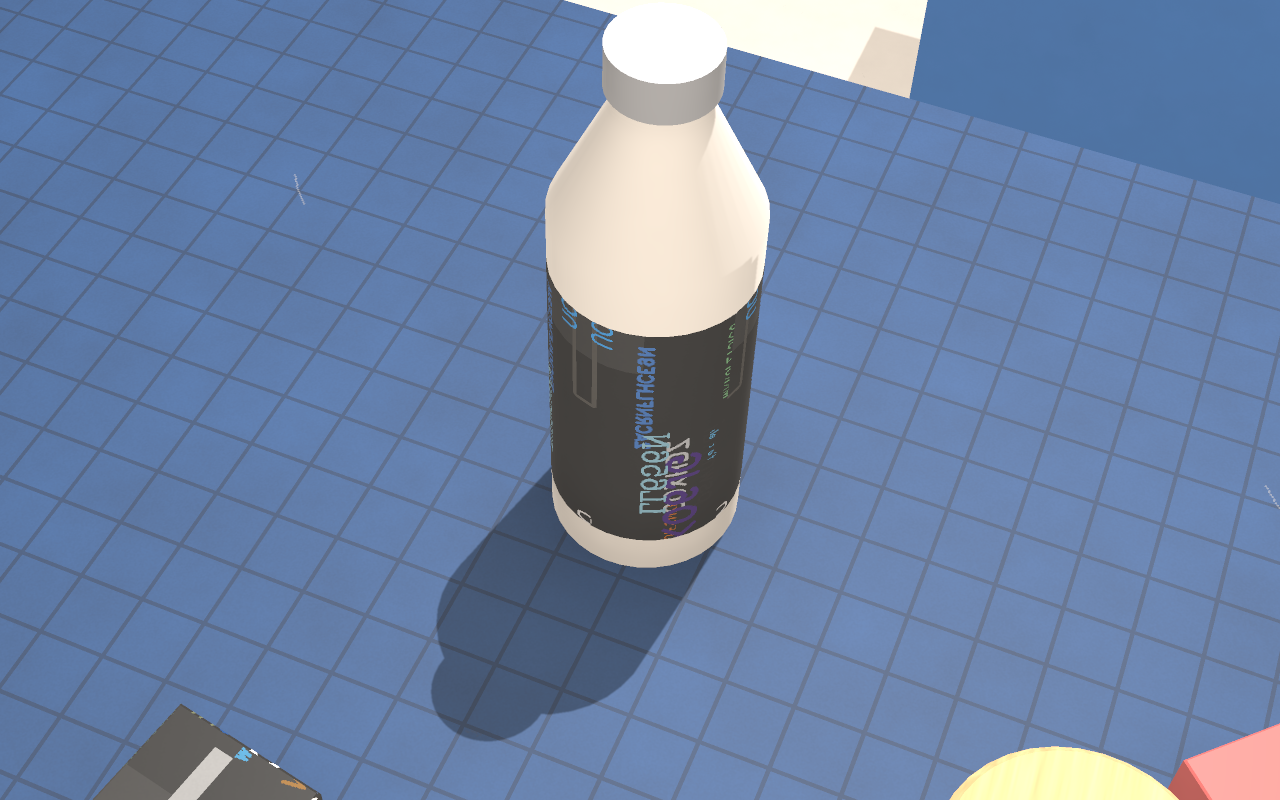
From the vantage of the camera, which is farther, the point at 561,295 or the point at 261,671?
the point at 261,671

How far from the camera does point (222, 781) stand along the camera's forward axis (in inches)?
18.03

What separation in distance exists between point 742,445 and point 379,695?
0.428ft

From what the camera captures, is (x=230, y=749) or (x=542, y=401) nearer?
(x=230, y=749)

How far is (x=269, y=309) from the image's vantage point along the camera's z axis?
61.1 cm

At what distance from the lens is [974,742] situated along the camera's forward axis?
0.513 meters

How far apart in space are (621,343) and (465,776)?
13.4cm

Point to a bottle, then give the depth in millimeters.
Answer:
(653, 298), 452 millimeters

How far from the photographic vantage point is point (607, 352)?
0.472m

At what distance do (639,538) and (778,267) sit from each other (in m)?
0.138

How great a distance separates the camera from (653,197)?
43.8 cm

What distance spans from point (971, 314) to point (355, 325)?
0.213 metres

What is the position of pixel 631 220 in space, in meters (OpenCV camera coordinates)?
(-0.002, -0.045, 0.442)

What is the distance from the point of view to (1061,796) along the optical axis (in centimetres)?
39.5

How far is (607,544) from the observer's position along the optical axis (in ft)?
1.780

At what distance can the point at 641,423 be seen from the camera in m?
0.492

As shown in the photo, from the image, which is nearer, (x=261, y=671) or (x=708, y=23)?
(x=708, y=23)

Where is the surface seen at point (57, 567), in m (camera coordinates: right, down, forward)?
(-0.179, 0.051, 0.543)
